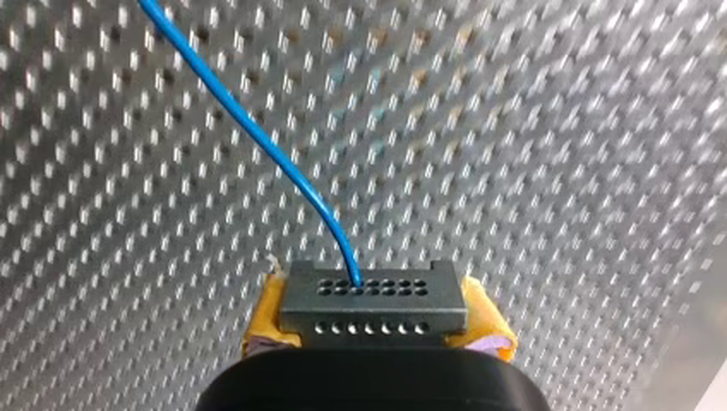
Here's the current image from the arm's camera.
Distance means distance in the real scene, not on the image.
The estimated distance from the point at (x=66, y=286) to the point at (x=309, y=256) is 15.3 cm.
The point at (x=60, y=24) and the point at (x=427, y=48) sit about 16.5 cm from each other.
Straight-line distance, the point at (x=208, y=232) to the point at (x=554, y=105): 19.9 cm.
From the viewpoint of this photo, the point at (x=66, y=286) is 32.1 cm away.
The depth of the point at (x=427, y=48) is 23.9 cm.
The distance between the camera and the point at (x=60, y=24) comes out to 23.0 cm.
As for the point at (x=554, y=105) and the point at (x=309, y=256), the farther away is the point at (x=309, y=256).
